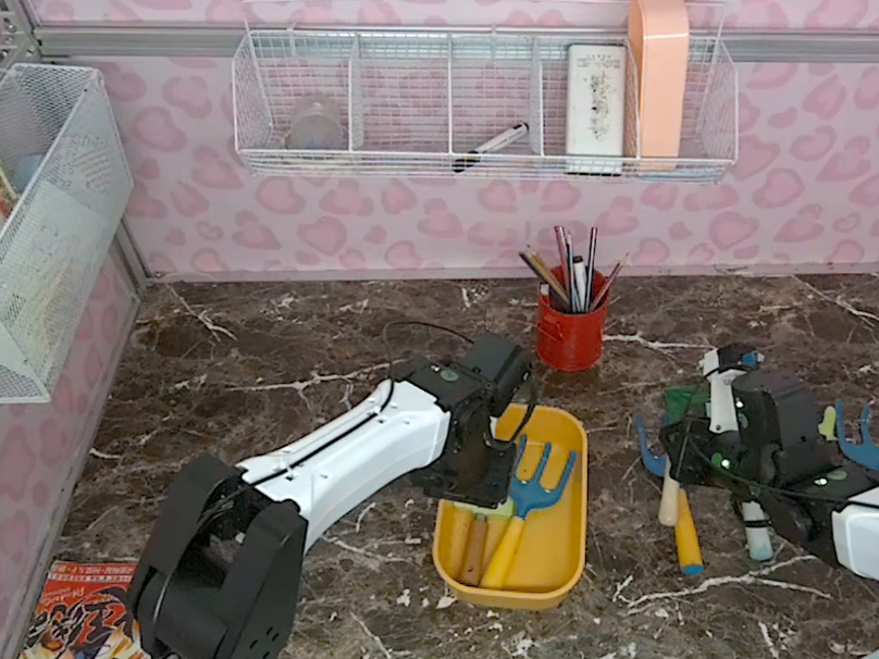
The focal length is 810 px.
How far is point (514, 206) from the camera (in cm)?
118.3
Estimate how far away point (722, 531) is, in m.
0.961
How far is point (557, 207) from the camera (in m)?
1.181
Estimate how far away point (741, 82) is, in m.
1.028
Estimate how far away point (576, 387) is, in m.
1.101
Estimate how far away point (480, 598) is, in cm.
89.8
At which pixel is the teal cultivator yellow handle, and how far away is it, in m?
(868, 451), 1.037 m
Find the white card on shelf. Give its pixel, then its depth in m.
(597, 75), 0.937 m
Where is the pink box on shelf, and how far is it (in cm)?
(657, 9), 83.6 cm
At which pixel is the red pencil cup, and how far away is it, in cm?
(569, 324), 107.1 cm
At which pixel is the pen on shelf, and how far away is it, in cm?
(518, 132), 100.7 cm
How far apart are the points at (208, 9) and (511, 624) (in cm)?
78.9
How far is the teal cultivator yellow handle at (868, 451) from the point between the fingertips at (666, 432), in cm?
31.4
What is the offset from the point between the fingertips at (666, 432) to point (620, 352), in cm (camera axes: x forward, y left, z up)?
23.0, 1.3, 8.6
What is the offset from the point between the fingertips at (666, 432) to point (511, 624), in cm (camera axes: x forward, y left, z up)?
-1.9, 17.4, -20.9
